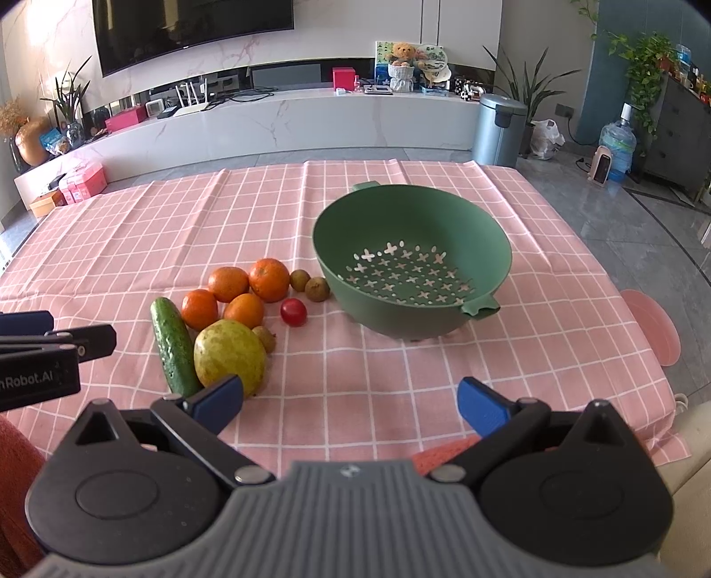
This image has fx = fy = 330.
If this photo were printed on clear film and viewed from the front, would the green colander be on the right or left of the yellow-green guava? right
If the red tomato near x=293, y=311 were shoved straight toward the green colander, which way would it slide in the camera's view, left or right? right
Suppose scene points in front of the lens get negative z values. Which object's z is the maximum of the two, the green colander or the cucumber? the cucumber
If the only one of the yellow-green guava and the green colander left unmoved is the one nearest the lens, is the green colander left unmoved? no
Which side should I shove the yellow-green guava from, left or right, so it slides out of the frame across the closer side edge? right
